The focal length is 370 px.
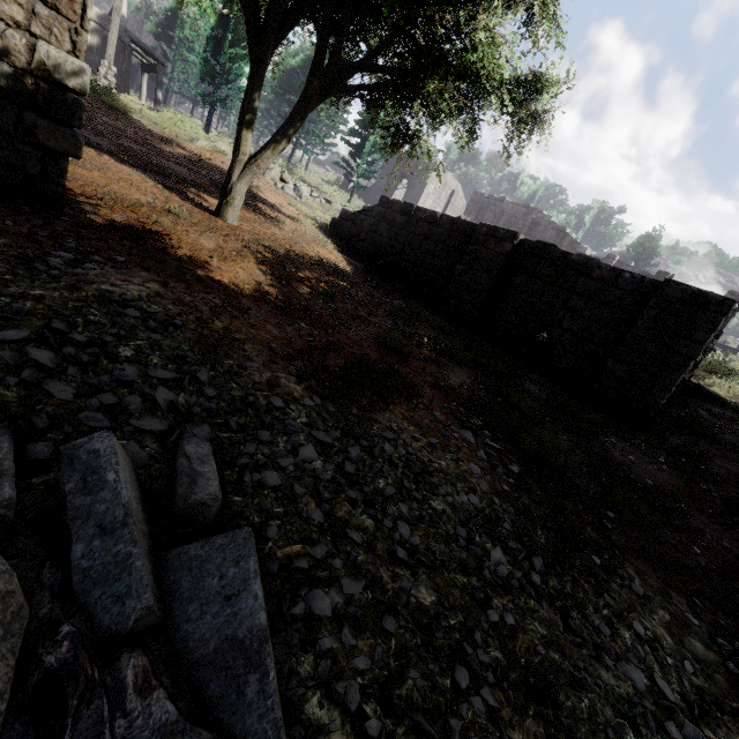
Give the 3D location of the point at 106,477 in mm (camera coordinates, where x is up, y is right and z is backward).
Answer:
(-595, -1447, -2035)

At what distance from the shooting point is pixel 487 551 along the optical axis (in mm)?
3428

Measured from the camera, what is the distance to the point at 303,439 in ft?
12.3

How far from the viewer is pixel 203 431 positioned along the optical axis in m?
3.15

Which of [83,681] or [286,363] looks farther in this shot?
[286,363]

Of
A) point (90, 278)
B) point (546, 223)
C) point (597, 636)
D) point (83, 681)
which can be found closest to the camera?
point (83, 681)

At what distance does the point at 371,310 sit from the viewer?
28.6ft

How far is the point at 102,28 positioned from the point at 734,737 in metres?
37.1

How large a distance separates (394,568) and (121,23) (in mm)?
35725

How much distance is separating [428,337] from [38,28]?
7693mm

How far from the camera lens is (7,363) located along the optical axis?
2850 mm

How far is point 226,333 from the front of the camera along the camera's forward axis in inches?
192

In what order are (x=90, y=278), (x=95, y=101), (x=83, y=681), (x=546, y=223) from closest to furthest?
(x=83, y=681), (x=90, y=278), (x=95, y=101), (x=546, y=223)

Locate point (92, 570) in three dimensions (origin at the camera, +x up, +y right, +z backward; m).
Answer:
(-0.95, -1.31, -1.75)

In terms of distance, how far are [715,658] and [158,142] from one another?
1777 centimetres

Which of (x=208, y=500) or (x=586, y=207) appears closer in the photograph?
(x=208, y=500)

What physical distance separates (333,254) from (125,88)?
2543 cm

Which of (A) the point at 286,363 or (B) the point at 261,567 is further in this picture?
(A) the point at 286,363

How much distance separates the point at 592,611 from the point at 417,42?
10379 millimetres

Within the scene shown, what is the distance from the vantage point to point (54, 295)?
379 cm

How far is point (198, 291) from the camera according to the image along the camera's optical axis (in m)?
5.30

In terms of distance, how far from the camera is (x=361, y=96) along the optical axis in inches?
419

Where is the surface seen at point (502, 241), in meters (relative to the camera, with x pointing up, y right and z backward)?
(3.66, 3.83, -10.61)
